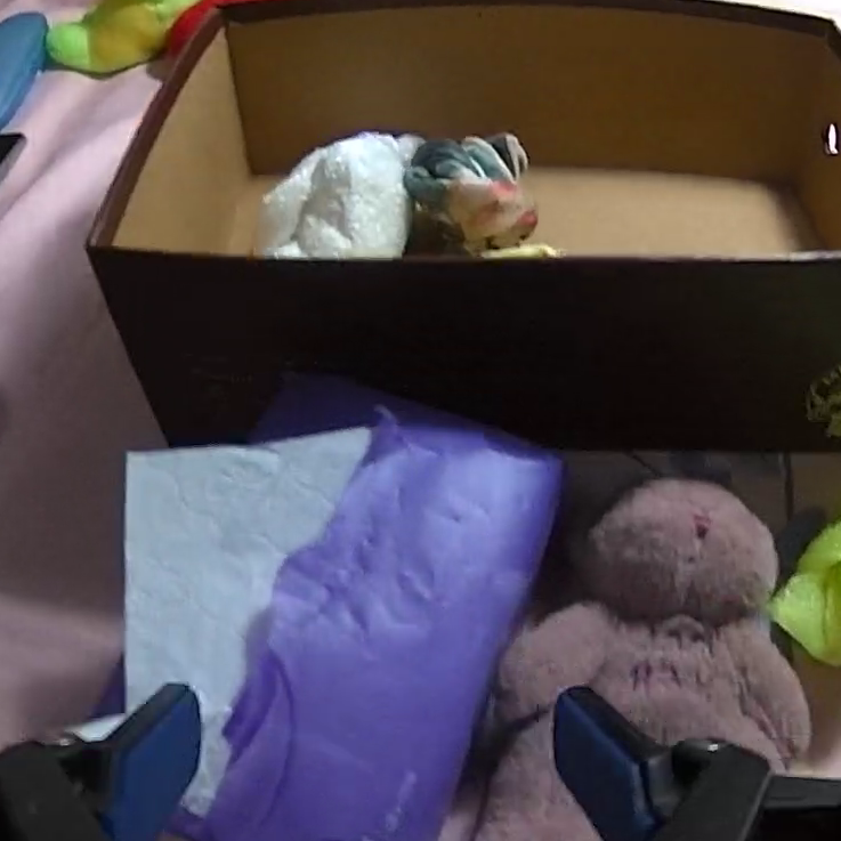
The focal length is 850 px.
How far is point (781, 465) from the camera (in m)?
0.32
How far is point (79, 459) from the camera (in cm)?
35.3
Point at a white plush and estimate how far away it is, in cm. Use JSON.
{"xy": [340, 202], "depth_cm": 35.3}
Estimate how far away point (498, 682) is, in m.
0.24
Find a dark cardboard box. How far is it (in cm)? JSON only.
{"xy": [752, 218], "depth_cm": 41.2}
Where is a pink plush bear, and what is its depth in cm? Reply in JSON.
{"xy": [670, 635], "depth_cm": 24.3}
